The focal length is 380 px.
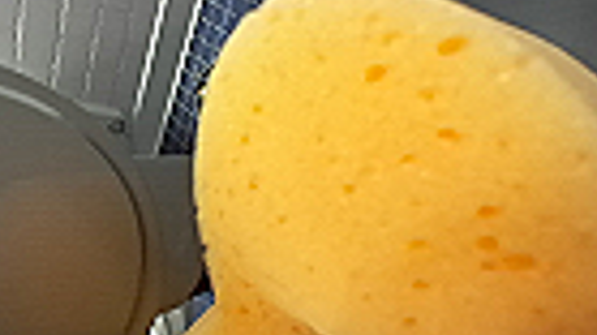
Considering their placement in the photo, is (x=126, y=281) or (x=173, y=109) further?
(x=173, y=109)

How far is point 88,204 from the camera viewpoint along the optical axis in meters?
0.131

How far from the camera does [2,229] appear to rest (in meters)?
0.117

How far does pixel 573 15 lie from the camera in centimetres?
36.2

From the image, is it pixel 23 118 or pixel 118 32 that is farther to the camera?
pixel 118 32

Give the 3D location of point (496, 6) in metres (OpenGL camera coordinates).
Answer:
(0.211, 0.172, -0.401)

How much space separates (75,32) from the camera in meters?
1.006

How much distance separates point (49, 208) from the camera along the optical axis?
0.405ft

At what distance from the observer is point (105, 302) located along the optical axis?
0.133 meters

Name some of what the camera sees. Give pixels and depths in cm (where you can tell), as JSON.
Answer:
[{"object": "white lid", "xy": [40, 221], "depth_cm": 12.1}, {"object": "orange sponge", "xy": [405, 178]}]

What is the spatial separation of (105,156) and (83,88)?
44.33 inches

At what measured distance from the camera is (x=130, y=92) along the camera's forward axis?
4.026 feet

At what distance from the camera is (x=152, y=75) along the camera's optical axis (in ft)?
4.005

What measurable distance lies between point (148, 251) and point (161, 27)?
46.49 inches

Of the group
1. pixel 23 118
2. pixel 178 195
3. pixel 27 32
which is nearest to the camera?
pixel 23 118

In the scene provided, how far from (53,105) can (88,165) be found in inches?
1.02

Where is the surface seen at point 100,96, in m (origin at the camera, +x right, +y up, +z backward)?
(-0.601, 0.215, -1.153)

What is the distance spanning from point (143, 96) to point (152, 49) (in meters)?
0.160
